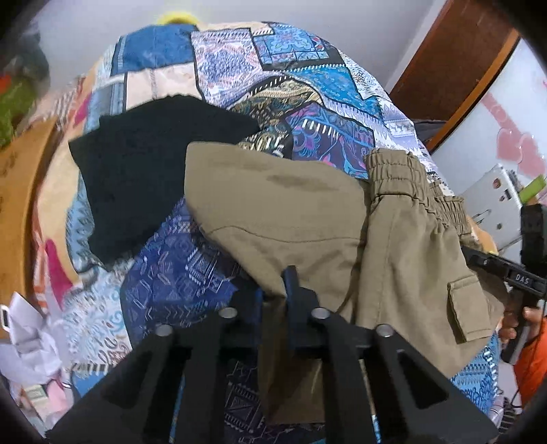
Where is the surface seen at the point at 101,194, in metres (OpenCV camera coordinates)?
(-0.222, -0.032, 0.198)

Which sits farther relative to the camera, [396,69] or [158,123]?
[396,69]

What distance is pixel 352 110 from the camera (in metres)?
0.297

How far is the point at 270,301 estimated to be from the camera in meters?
0.106

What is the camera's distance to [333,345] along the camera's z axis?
59mm

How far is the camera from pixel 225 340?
0.213ft

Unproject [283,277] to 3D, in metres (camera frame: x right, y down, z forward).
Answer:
(0.005, 0.031, 0.111)

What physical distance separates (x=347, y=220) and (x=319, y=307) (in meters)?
0.075

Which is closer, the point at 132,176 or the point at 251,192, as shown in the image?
the point at 251,192

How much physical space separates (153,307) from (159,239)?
6.4 cm

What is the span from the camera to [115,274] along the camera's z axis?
175 millimetres

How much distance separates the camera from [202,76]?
0.363 m

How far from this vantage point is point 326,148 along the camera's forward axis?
23.1cm

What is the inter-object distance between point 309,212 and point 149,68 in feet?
1.535

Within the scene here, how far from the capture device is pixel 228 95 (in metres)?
0.347

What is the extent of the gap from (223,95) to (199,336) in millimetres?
413

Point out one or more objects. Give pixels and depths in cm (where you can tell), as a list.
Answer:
- khaki pants [291, 219]: 13.3 cm
- flap pocket [468, 307]
- black garment [154, 164]: 23.7 cm

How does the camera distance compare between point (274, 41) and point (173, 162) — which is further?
point (274, 41)
